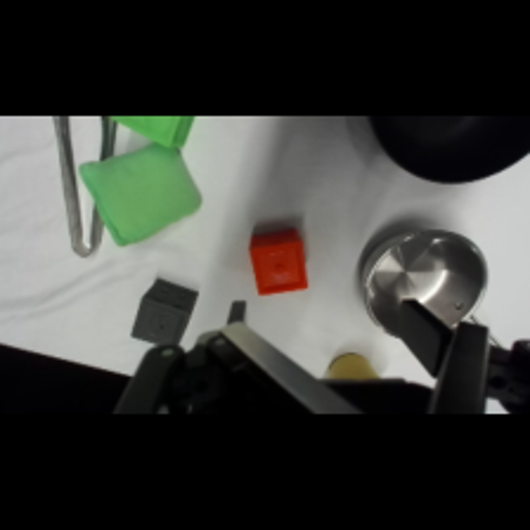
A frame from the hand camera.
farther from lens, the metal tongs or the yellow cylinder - the yellow cylinder
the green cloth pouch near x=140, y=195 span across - 9.6 cm
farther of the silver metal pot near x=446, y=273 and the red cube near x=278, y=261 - the silver metal pot
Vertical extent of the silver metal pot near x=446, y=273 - 5.0 cm
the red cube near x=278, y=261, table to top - 5.1 cm
